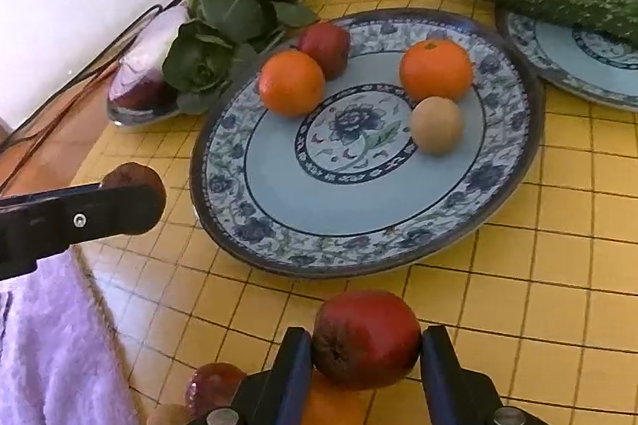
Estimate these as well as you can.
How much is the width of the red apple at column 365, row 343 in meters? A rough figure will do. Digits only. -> 0.03
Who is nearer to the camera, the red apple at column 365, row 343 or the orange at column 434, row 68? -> red apple
